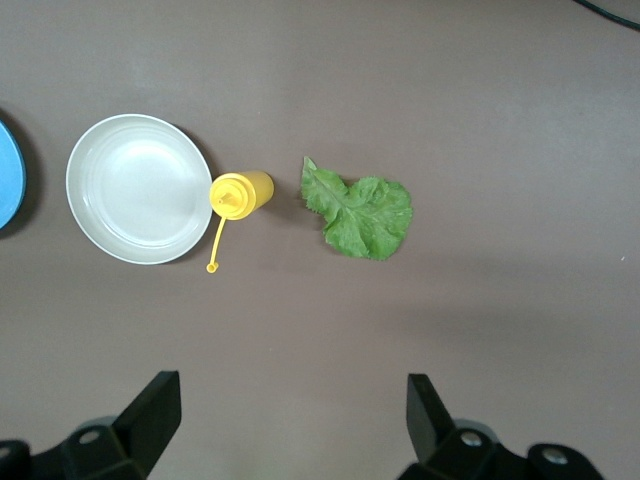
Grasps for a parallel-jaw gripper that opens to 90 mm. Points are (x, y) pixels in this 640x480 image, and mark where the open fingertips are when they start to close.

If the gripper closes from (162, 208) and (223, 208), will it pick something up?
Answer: No

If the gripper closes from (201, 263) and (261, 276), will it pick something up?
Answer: No

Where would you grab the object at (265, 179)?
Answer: [[197, 197], [271, 199]]

